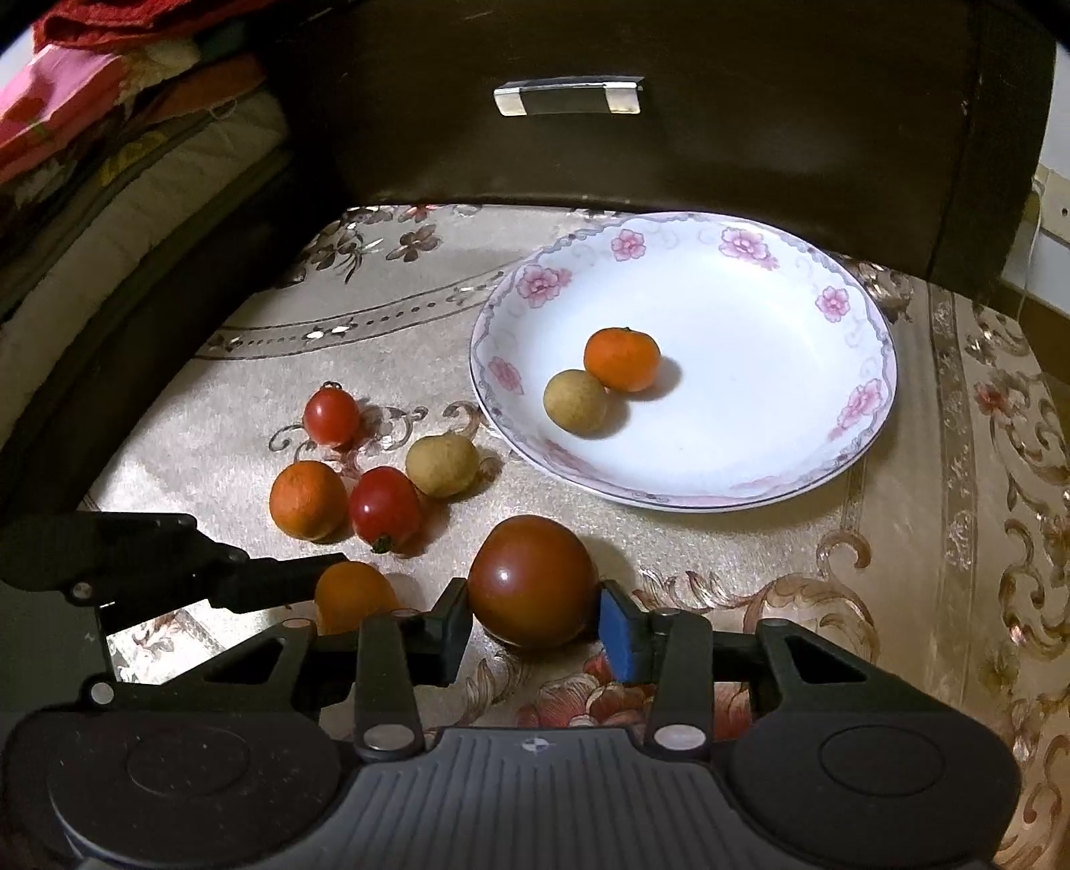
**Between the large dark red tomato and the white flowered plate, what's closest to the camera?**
The large dark red tomato

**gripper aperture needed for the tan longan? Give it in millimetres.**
27 millimeters

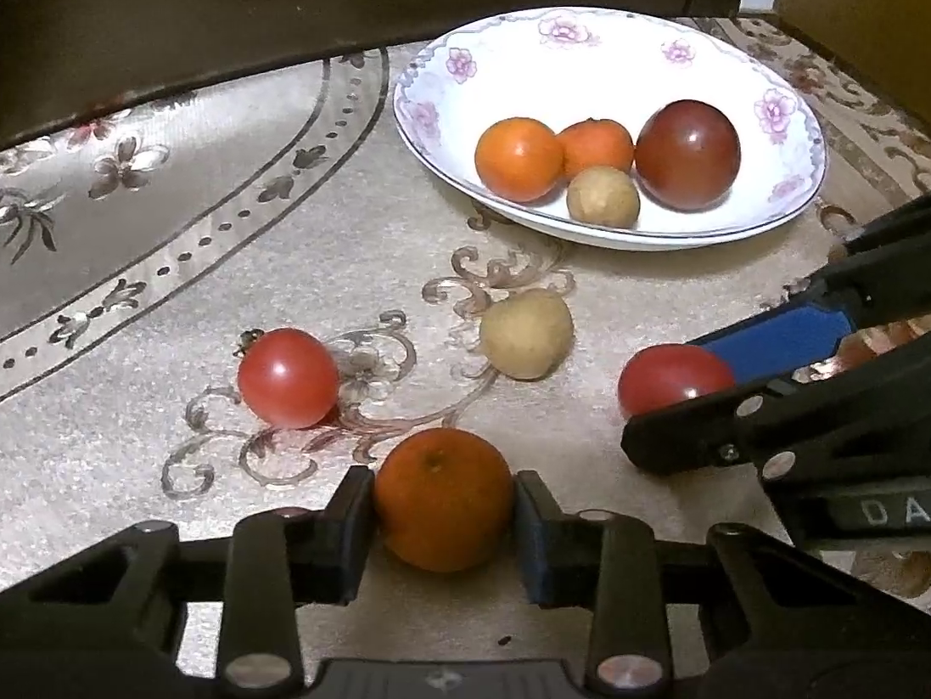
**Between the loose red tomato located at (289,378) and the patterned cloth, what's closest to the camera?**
The loose red tomato

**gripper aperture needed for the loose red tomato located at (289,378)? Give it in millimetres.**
29 millimeters

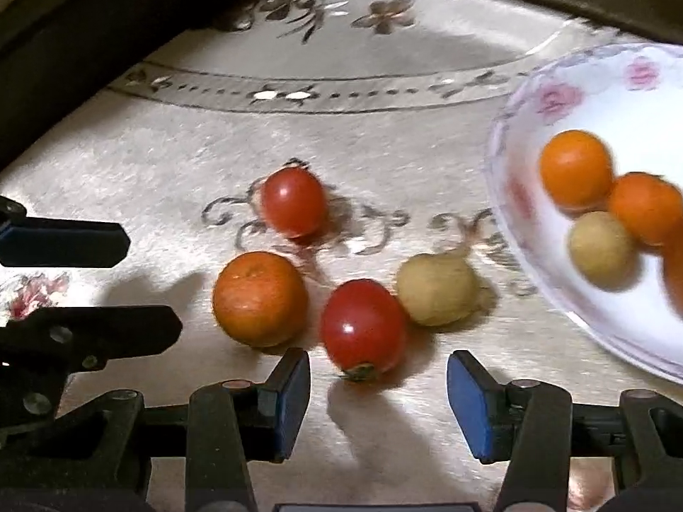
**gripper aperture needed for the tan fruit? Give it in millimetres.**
28 millimeters

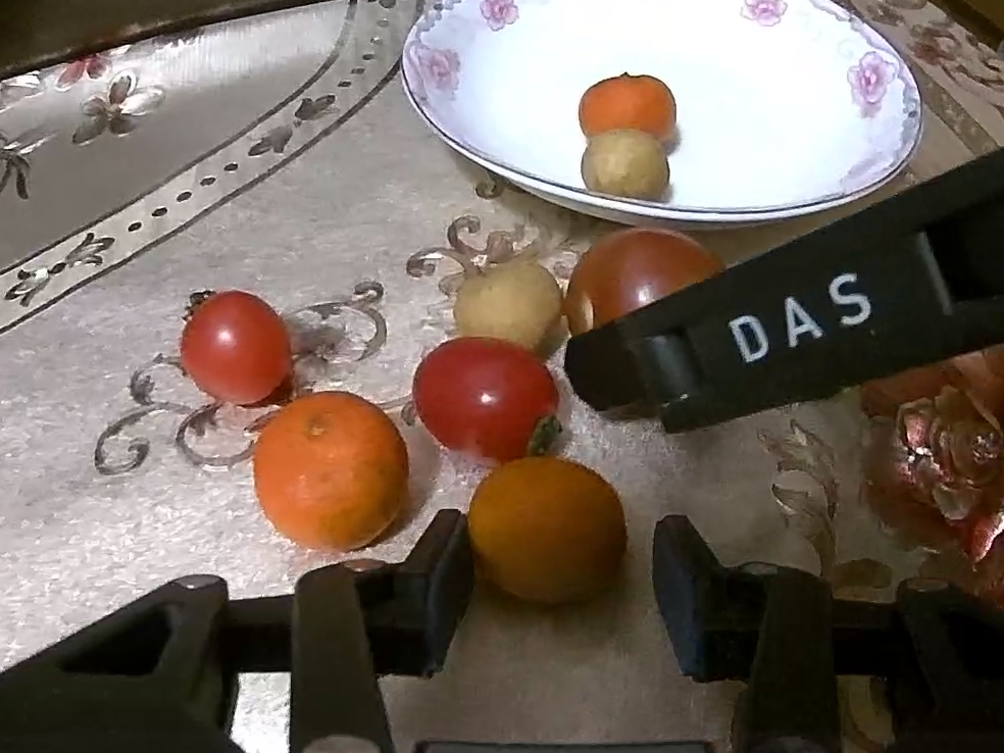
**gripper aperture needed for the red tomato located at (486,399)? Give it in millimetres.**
32 millimeters

